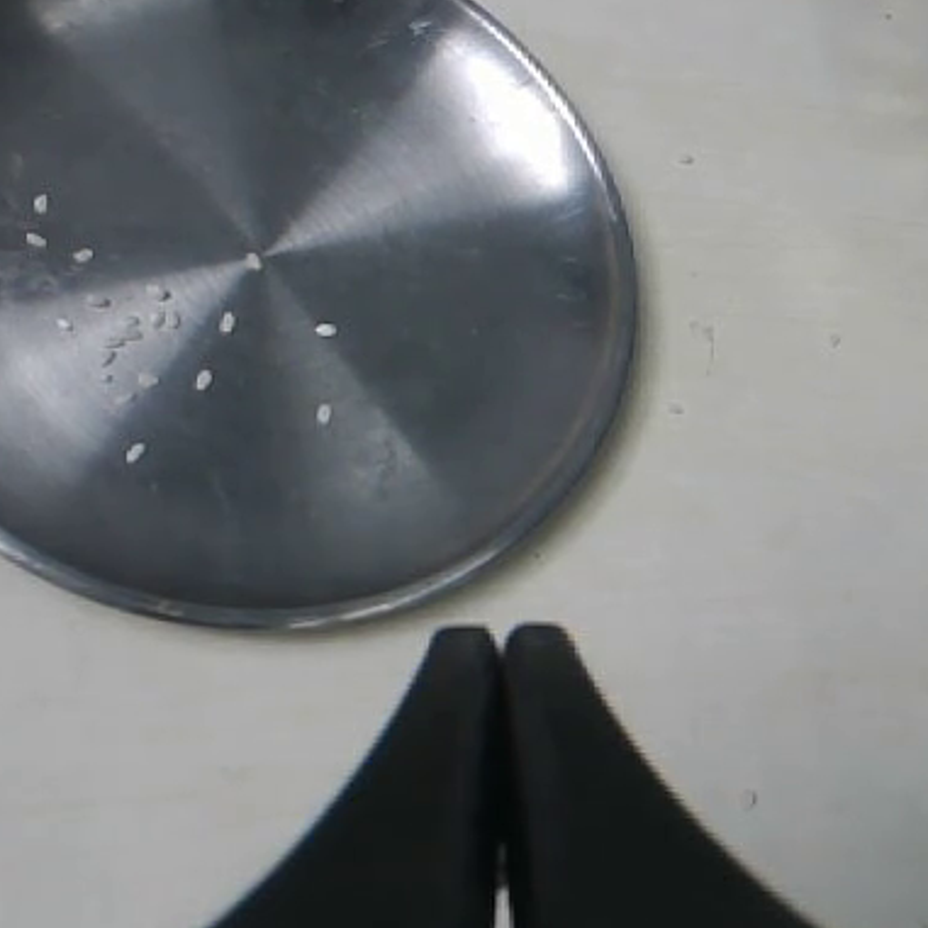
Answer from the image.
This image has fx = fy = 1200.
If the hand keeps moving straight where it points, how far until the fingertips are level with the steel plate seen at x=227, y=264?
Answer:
Approx. 19.8 centimeters.
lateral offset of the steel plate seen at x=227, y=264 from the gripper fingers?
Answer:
6.8 centimeters to the left.
